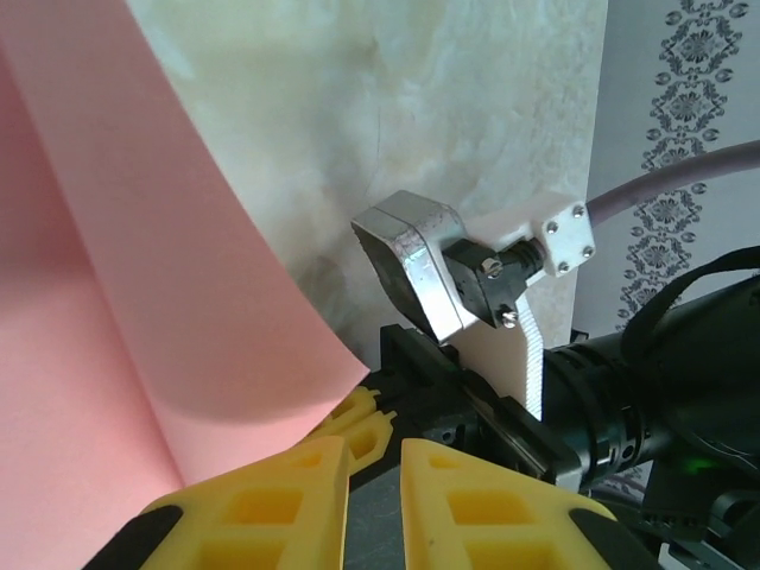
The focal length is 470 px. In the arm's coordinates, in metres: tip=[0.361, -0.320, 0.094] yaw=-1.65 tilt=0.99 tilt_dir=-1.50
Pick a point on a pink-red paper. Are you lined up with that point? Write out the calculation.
Pink-red paper: pixel (114, 398)
Spot straight below the gripper: (162, 362)
Gap right in the image: about -0.014 m
Gap up in the image: about -0.006 m
Image right, in the arm's axes = (cos(yaw), sin(yaw)) = (cos(-1.65), sin(-1.65)) = (-0.079, -0.997)
Image up, in the arm's axes = (-sin(yaw), cos(yaw)) = (0.997, -0.079)
Move = gap right * image right + gap up * image up = -0.014 * (-0.079, -0.997) + (-0.006) * (0.997, -0.079) = (-0.005, 0.014) m
Target = tip + move = (0.361, -0.320) + (-0.005, 0.014) = (0.356, -0.306) m
Distance to move = sqrt((-0.005)^2 + 0.014^2) = 0.015 m
Lined up (within 0.02 m)? 0.015 < 0.02, so yes
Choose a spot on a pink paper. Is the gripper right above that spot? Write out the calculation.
Pink paper: pixel (83, 448)
Spot straight below the gripper: (162, 362)
Gap right in the image: about -0.024 m
Gap up in the image: about -0.016 m
Image right, in the arm's axes = (cos(yaw), sin(yaw)) = (cos(-1.65), sin(-1.65)) = (-0.079, -0.997)
Image up, in the arm's axes = (-sin(yaw), cos(yaw)) = (0.997, -0.079)
Move = gap right * image right + gap up * image up = -0.024 * (-0.079, -0.997) + (-0.016) * (0.997, -0.079) = (-0.014, 0.025) m
Target = tip + move = (0.361, -0.320) + (-0.014, 0.025) = (0.347, -0.295) m
Distance to move = sqrt((-0.014)^2 + 0.025^2) = 0.029 m
Lined up (within 0.02 m)? 0.029 >= 0.02, so no
